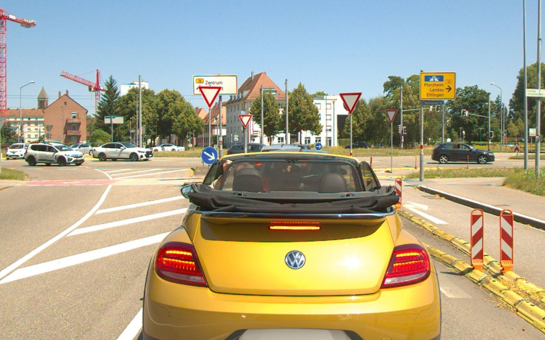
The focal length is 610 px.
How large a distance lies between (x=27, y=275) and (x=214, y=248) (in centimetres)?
489

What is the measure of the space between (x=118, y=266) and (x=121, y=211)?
6930 millimetres

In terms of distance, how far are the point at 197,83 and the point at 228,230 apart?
73.3 ft

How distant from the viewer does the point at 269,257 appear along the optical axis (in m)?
3.33

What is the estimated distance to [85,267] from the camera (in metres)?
7.87

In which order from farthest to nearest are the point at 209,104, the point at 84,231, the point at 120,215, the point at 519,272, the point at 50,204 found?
the point at 209,104 > the point at 50,204 > the point at 120,215 > the point at 84,231 > the point at 519,272

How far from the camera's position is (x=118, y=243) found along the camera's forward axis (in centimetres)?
972

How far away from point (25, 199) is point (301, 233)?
17.7m

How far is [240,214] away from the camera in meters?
3.49

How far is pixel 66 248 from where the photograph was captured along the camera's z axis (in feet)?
31.2

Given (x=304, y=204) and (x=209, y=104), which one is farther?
(x=209, y=104)

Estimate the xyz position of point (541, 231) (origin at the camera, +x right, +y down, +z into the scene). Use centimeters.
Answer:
(493, 108, 1110)

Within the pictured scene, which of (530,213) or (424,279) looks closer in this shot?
(424,279)

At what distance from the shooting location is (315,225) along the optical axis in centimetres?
349

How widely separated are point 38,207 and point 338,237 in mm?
14237

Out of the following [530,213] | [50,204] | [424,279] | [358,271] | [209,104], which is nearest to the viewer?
[358,271]

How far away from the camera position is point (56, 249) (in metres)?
9.36

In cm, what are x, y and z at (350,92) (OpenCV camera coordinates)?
(277, -261, 2147)

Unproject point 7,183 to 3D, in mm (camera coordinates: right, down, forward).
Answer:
(-11479, 558, 27133)

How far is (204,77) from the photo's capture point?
25.4m

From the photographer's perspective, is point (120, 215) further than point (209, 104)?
No

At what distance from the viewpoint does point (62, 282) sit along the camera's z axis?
6963 mm

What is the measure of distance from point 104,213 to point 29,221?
1618 millimetres
